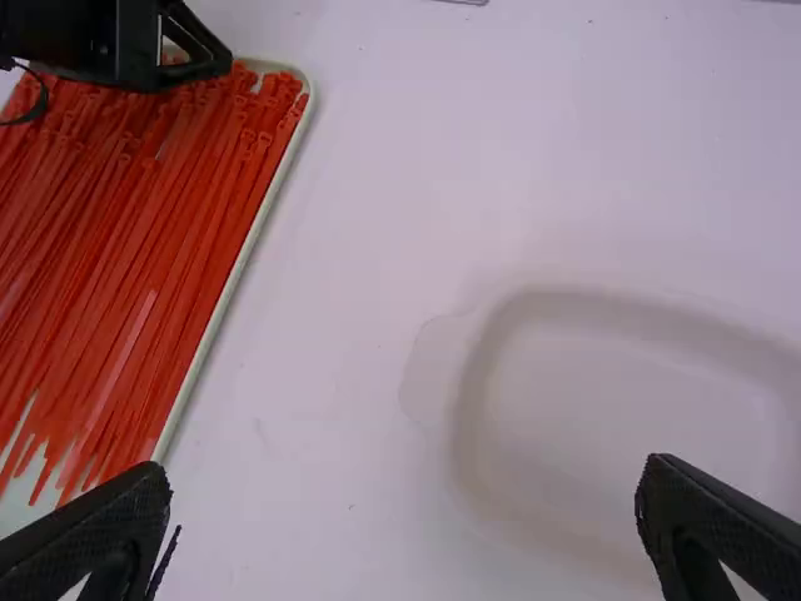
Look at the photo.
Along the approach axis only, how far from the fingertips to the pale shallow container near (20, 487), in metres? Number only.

0.16

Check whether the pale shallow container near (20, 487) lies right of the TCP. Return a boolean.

False

